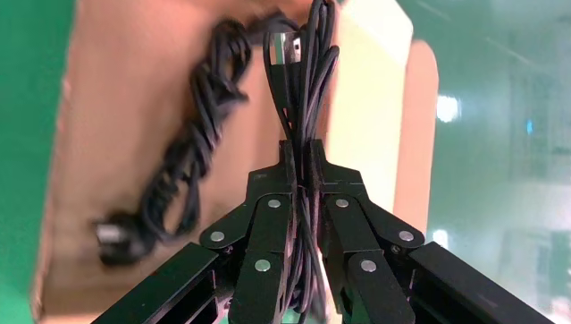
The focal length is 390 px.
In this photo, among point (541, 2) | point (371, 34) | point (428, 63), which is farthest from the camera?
point (541, 2)

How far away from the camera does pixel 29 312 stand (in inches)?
8.64

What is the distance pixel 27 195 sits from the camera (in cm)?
21.7

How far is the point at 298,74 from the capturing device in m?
0.148

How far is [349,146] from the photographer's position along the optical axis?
0.340m

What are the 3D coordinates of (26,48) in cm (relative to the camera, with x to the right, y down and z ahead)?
(-14.6, -6.4, 21.3)

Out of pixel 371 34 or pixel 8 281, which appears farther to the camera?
pixel 371 34

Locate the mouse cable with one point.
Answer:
(304, 84)

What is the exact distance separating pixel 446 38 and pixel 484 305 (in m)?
0.445

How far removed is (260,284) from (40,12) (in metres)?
0.220

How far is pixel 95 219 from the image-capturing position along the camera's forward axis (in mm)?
236

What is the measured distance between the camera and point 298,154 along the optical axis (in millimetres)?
148

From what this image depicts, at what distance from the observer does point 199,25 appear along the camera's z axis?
0.892 feet

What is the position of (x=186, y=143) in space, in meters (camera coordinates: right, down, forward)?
(-0.068, -0.013, 0.265)

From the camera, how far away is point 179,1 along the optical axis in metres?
0.262

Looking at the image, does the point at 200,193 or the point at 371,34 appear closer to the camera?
the point at 200,193

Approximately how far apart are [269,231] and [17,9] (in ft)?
0.681

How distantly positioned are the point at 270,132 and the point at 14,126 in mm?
170
